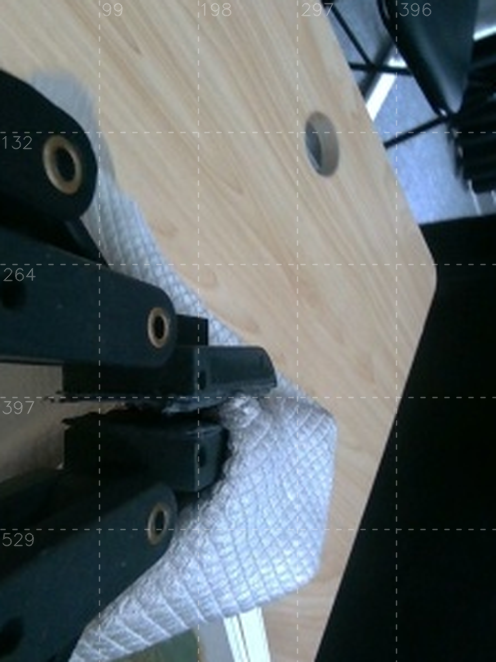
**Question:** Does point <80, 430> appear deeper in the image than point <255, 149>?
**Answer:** No.

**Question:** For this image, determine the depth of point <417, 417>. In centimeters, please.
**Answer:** 127.2 cm.

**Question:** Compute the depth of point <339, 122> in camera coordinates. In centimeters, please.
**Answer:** 40.5 cm.

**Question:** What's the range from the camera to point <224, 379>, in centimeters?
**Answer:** 8.7 cm.

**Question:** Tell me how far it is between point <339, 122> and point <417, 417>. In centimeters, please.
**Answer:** 102.8 cm.

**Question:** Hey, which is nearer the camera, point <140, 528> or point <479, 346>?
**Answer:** Point <140, 528>.

